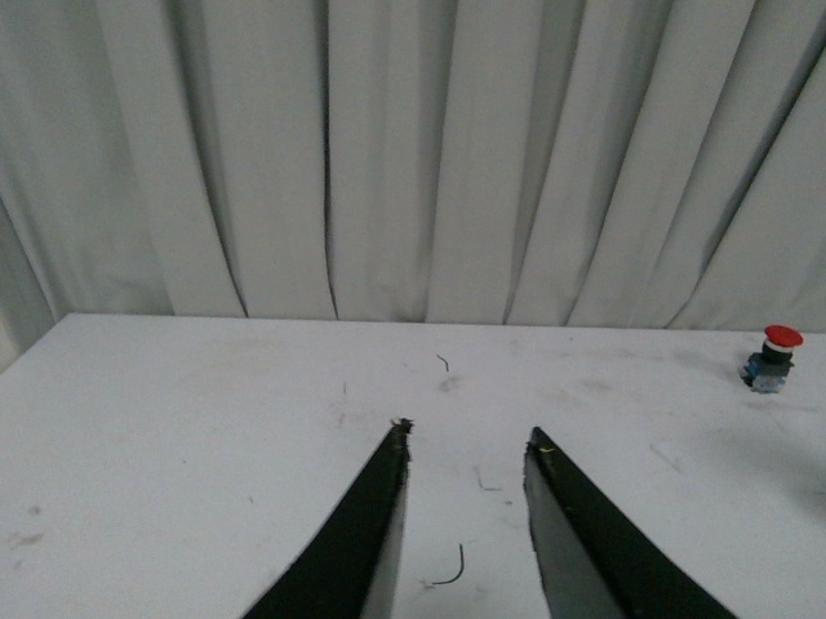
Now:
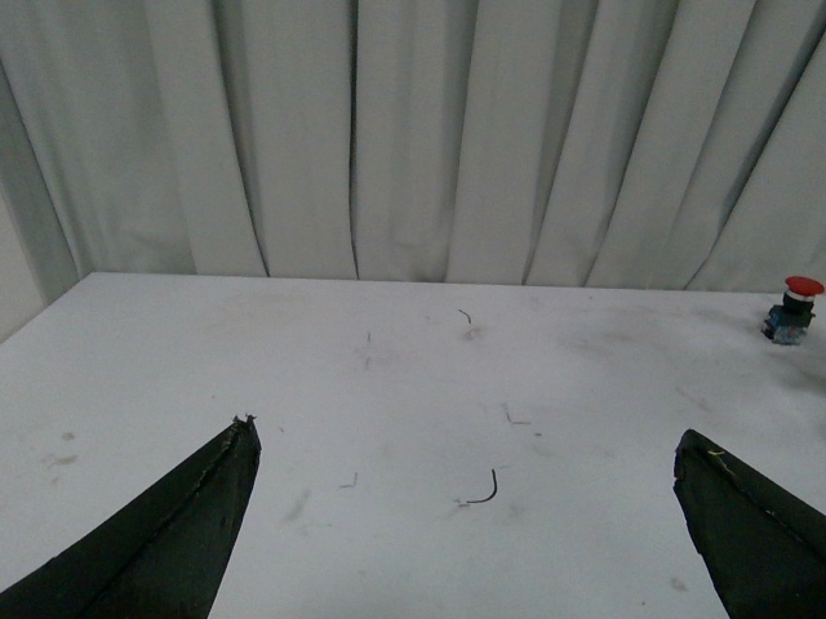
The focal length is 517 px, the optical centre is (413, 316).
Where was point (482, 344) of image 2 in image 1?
[458, 396]
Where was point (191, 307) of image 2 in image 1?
[167, 354]
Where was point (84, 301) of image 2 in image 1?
[58, 347]
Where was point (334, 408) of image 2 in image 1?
[305, 473]
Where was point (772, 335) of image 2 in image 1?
[751, 383]
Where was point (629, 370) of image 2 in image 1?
[604, 425]
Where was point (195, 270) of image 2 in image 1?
[172, 310]
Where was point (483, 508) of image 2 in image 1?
[448, 591]
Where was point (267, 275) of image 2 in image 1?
[245, 315]
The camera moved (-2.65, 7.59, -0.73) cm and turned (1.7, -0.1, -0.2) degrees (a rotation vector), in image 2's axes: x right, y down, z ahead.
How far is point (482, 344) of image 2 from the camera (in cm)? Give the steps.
Match in image 1: (458, 396)
Lens distortion: small
With the camera's turn undone = (458, 396) rotated by (-1.7, 0.1, 0.2) degrees = (459, 412)
Shift in y = 412 - 344 = 68 px
Pixels from centre = 412 - 316 = 96 px
Depth = (focal length * move down - pixels from centre * move ahead) / shift = (517 * 7.59 - 96 * (-0.73)) / 68 = (3924.03 - (-70.08)) / 68 = 3994.11 / 68 = 58.7 cm
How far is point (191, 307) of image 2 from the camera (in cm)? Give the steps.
Match in image 1: (167, 354)
Lens distortion: small
With the camera's turn undone = (167, 354) rotated by (-1.7, 0.1, 0.2) degrees = (167, 369)
Shift in y = 369 - 307 = 62 px
Pixels from centre = 369 - 316 = 53 px
Depth = (focal length * move down - pixels from centre * move ahead) / shift = (517 * 7.59 - 53 * (-0.73)) / 62 = (3924.03 - (-38.69)) / 62 = 3962.72 / 62 = 63.9 cm
